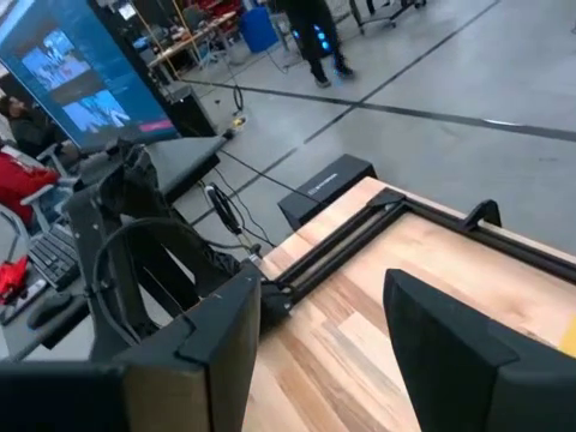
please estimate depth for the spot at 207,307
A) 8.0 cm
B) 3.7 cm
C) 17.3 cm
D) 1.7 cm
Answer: A
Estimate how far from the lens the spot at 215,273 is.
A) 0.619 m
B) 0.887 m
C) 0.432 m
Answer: A
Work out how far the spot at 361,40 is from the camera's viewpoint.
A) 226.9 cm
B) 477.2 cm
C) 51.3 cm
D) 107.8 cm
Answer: B
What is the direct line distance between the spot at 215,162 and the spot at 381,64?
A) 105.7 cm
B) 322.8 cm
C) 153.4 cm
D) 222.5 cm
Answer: B
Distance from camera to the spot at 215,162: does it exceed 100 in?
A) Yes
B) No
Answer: B
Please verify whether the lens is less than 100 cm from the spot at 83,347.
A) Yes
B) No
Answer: B
